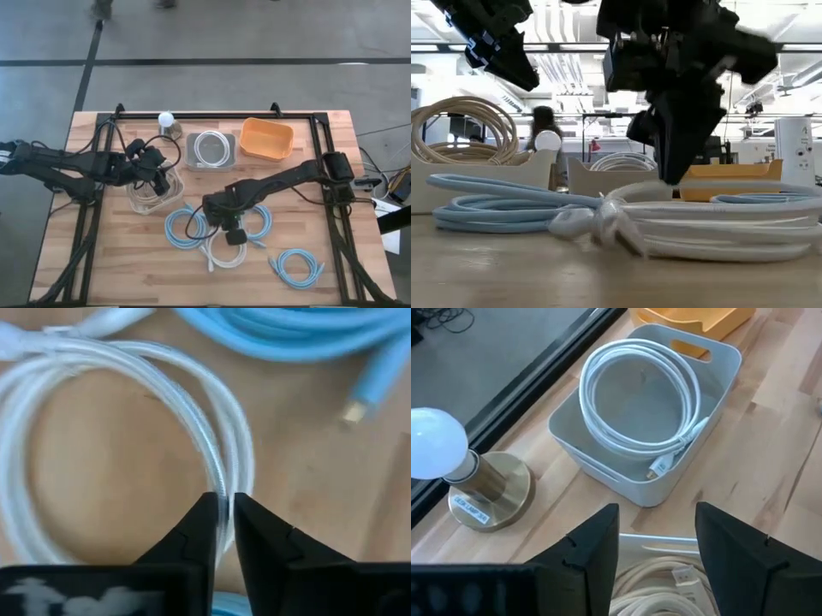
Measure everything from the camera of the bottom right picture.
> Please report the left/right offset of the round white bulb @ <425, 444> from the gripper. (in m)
0.170 to the left
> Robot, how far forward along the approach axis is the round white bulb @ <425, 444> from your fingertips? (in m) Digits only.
0.107
